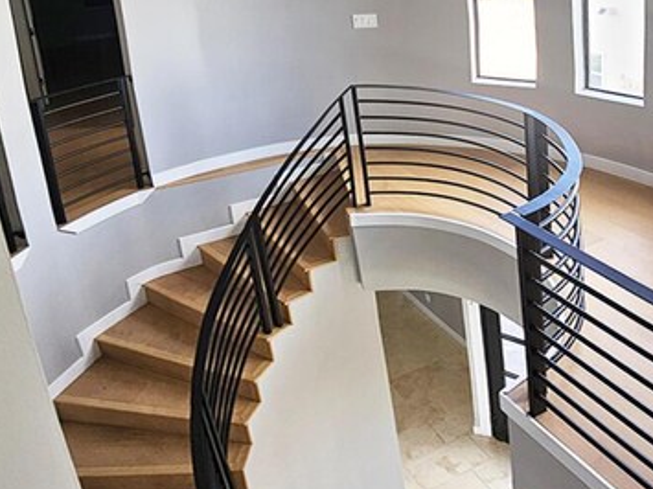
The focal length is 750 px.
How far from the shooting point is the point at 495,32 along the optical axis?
6011 millimetres

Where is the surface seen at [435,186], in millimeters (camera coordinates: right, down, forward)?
(772, -412, 5245)

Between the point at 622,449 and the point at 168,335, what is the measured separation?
3.26 m

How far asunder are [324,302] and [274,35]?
7.67 ft

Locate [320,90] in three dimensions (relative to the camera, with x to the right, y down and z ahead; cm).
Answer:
(-4, -131, 635)

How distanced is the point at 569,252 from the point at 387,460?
360cm

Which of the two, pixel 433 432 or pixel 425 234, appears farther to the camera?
pixel 433 432

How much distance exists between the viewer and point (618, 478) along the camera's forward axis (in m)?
2.65

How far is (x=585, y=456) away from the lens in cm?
278

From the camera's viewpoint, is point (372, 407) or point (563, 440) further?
point (372, 407)

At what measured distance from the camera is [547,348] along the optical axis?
9.80 feet

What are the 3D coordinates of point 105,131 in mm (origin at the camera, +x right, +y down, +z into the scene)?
(-1958, -1022, 6881)

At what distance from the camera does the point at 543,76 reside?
5760 mm

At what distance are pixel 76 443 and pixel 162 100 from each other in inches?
97.1

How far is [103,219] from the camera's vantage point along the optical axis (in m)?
5.24

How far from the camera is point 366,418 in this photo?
5615 mm

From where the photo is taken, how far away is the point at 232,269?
12.7 ft

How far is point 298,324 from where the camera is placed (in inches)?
192

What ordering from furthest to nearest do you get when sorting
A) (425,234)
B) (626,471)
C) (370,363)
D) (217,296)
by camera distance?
(370,363)
(425,234)
(217,296)
(626,471)

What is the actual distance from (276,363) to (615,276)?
276cm

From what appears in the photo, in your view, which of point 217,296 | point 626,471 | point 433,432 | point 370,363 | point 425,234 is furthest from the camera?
point 433,432

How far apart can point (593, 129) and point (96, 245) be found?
12.1 ft

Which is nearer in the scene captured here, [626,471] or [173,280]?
[626,471]
